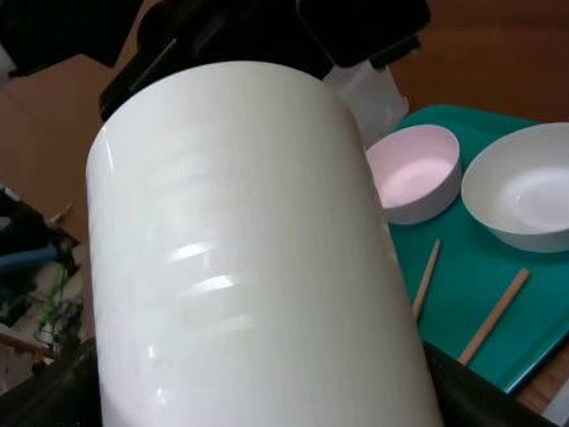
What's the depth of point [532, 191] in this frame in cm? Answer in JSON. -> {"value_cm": 36.1}
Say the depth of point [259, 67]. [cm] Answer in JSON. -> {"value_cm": 8.7}
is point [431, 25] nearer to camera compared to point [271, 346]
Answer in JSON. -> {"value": false}
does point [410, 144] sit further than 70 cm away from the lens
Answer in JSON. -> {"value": false}
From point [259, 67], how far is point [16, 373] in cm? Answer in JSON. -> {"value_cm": 41.7}
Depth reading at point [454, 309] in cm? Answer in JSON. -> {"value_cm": 37.3}
